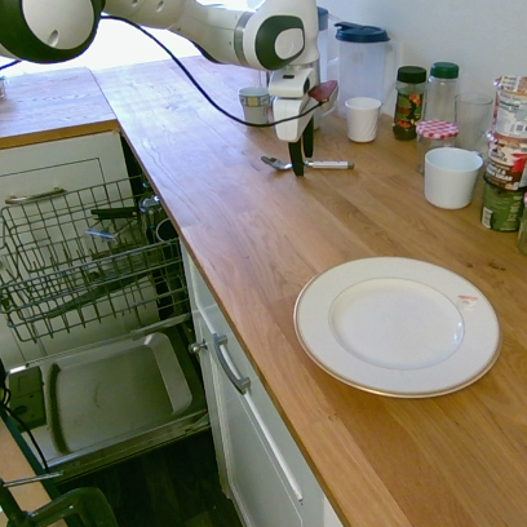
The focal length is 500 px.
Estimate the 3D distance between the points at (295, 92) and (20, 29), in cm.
47.6
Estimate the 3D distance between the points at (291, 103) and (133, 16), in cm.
32.1
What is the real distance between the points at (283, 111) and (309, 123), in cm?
15.7
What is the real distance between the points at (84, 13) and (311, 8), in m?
0.456
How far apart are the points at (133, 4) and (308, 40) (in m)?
0.346
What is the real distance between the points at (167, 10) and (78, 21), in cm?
17.0
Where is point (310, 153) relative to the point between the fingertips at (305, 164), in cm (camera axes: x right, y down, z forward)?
1.0, -2.9, 2.7
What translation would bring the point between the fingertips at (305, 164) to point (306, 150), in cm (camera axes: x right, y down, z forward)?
0.2, -3.4, 2.6
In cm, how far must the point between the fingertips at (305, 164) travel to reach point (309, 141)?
5.3
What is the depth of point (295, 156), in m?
0.975
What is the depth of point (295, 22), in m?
0.809
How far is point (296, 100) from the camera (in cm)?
87.7
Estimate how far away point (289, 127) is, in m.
0.891
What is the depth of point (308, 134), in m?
1.047
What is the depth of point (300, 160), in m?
0.979
